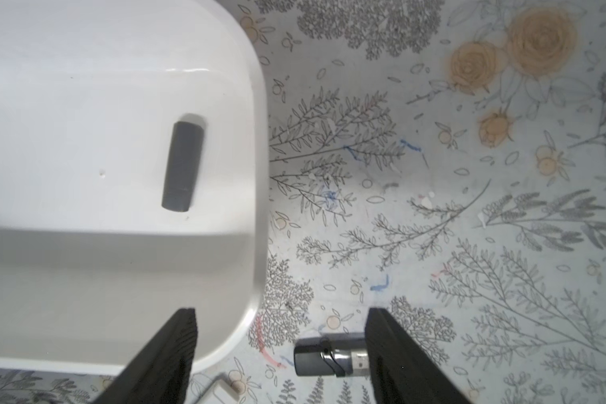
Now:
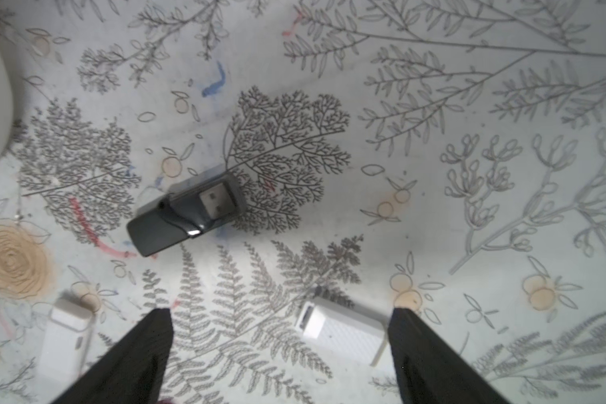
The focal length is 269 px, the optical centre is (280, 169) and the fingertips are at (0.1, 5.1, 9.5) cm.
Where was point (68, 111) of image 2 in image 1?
[280, 265]
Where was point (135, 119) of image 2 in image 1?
[321, 286]
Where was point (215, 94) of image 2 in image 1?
[378, 291]
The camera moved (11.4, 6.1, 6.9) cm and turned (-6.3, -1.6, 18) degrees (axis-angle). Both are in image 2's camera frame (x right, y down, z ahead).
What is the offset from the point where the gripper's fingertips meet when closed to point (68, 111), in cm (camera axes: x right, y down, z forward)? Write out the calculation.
Same point in image 1: (280, 265)
Lens distortion: small
Without the rotation = (280, 265) rotated by (6.3, 1.6, -18) degrees = (312, 228)
Shift in x = 312 - 68 = 244 px
Pixels from centre = 312 - 280 = 32 px
Depth = (focal length · move right - pixels from centre · move ahead) / shift = (269 · 11.4 - 32 · 6.9) / 244 = (3066.6 - 220.8) / 244 = 2845.8 / 244 = 11.7 cm
Right of the camera ≈ -9.2 cm
Down from the camera ≈ -2.3 cm
From the fingertips = (right, down, depth) - fingertips = (-9.2, -2.3, 11.7) - (0.1, 5.1, 9.5) = (-9.3, -7.4, 2.2) cm
If I closed now, would that point be between the fingertips? no
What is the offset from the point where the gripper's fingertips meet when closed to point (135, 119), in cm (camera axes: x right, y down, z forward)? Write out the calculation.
Same point in image 1: (321, 286)
Lens distortion: small
Without the rotation = (321, 286) rotated by (6.3, 1.6, -18) degrees = (356, 235)
Shift in x = 356 - 135 = 221 px
Pixels from centre = 356 - 280 = 76 px
Depth = (focal length · move right - pixels from centre · move ahead) / shift = (269 · 11.4 - 76 · 6.9) / 221 = (3066.6 - 524.4) / 221 = 2542.2 / 221 = 11.5 cm
Right of the camera = (x - centre x) · depth / focal length = (135 - 280) · 11.5 / 269 = -6.2 cm
Down from the camera = (y - centre y) · depth / focal length = (119 - 169) · 11.5 / 269 = -2.1 cm
From the fingertips = (right, down, depth) - fingertips = (-6.2, -2.1, 11.5) - (0.1, 5.1, 9.5) = (-6.3, -7.2, 2.0) cm
If I closed now, would that point be between the fingertips? no
